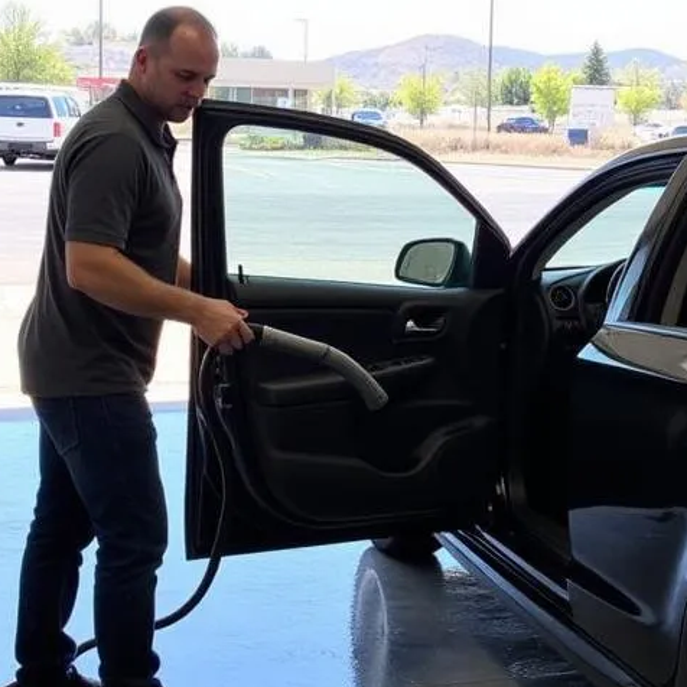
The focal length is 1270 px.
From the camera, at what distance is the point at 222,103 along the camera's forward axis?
9.62 feet

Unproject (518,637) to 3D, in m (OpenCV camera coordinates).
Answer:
(0.50, 0.83, 3.65)

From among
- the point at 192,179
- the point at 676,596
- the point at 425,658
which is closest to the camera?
the point at 676,596

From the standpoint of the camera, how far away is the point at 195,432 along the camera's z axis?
3.13 metres

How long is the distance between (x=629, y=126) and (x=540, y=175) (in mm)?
4091

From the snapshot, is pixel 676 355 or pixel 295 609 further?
pixel 295 609

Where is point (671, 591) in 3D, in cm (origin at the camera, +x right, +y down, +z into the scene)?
(63, 47, 243)

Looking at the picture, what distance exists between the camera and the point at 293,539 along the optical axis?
3213 mm

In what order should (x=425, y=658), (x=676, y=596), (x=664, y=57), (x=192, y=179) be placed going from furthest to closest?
(x=664, y=57) → (x=425, y=658) → (x=192, y=179) → (x=676, y=596)

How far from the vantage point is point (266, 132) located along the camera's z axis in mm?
3087

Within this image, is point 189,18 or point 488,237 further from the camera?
point 488,237

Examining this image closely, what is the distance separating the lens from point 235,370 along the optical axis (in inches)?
120

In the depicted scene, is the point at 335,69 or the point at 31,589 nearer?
the point at 31,589

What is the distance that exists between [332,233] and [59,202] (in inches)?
75.9

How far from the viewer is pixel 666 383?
2516 millimetres

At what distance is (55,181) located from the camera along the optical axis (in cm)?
276

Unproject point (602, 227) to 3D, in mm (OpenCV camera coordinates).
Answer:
(801, -360, 3884)

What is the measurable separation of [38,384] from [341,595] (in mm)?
1514

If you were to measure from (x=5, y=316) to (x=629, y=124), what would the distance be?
504 cm

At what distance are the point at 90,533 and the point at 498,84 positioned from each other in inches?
389

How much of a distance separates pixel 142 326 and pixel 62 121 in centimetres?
2009

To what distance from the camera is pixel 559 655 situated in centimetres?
343

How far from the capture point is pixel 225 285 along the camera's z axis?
307 cm
